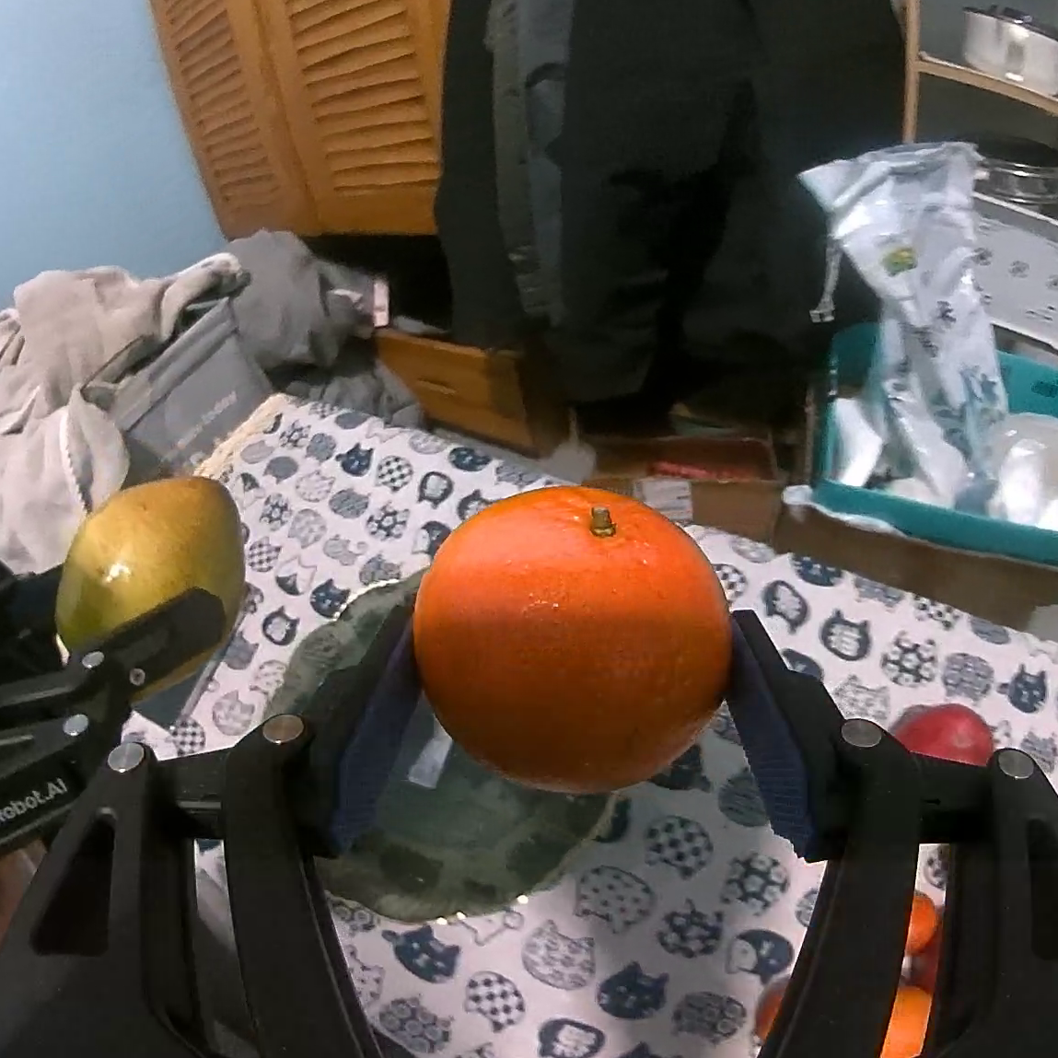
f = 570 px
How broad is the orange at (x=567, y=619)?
5.8 centimeters
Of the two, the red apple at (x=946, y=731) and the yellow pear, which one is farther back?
the red apple
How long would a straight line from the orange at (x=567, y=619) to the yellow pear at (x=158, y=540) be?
13.1 centimeters
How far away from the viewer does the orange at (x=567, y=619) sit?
8.9 centimeters
